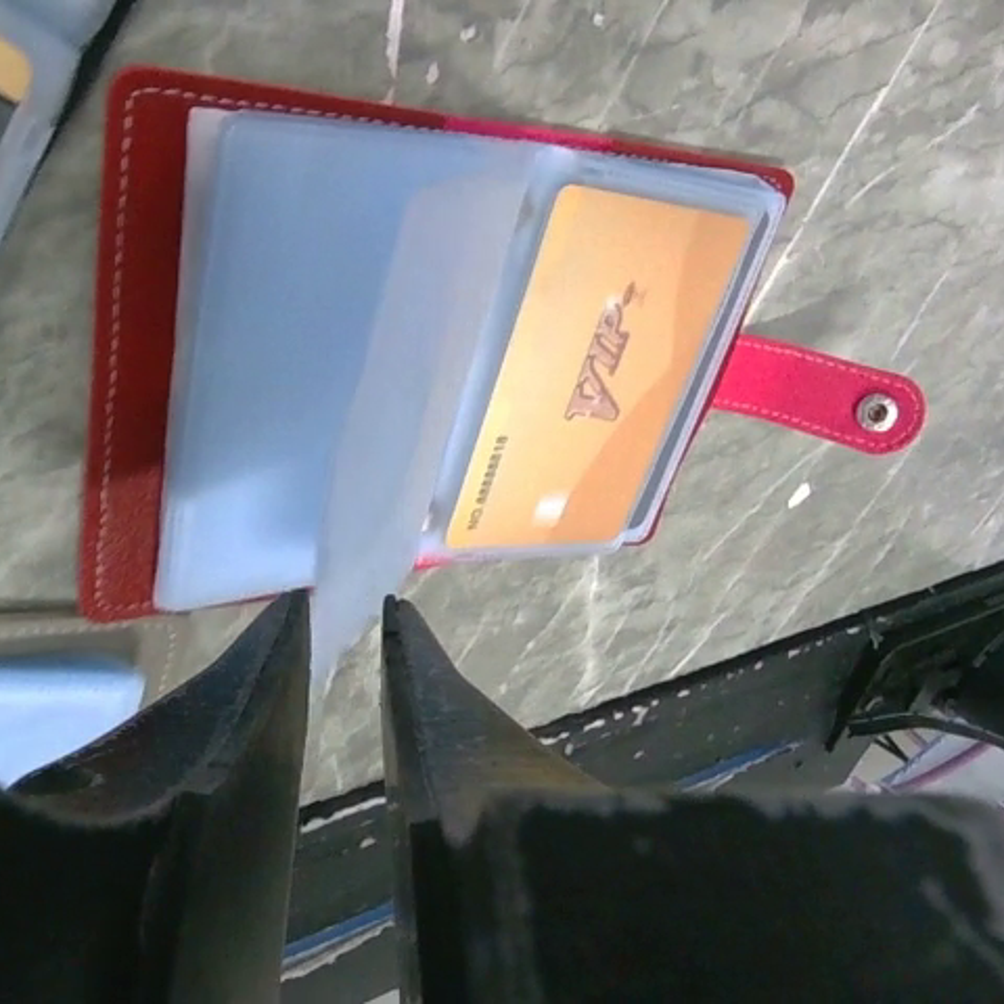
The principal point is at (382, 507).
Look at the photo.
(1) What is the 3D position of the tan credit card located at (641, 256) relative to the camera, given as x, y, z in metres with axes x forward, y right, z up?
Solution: (0.191, 0.055, 0.053)
